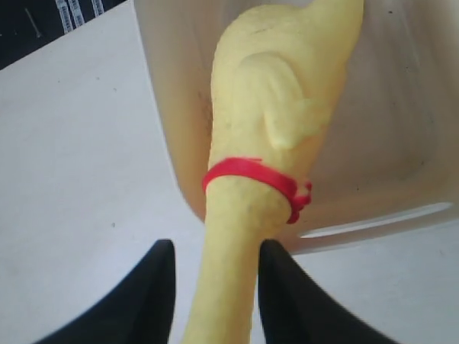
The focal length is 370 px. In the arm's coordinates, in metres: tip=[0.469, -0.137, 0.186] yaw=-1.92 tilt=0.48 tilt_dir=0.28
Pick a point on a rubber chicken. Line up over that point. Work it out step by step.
Rubber chicken: pixel (281, 56)
Going straight down, the gripper lands at: (241, 247)
Offset right in the image ≈ 0.014 m
Offset up in the image ≈ 0.083 m
Image right, in the arm's axes = (cos(yaw), sin(yaw)) = (cos(-1.92), sin(-1.92)) = (-0.342, -0.940)
Image up, in the arm's axes = (-sin(yaw), cos(yaw)) = (0.940, -0.342)
Move = offset right * image right + offset up * image up = 0.014 * (-0.342, -0.940) + 0.083 * (0.940, -0.342) = (0.073, -0.042) m
Target = tip + move = (0.469, -0.137) + (0.073, -0.042) = (0.542, -0.179) m
Length of the move = sqrt(0.073^2 + (-0.042)^2) = 0.084 m
Lined up before the move (within 0.02 m)? 0.084 >= 0.02, so no
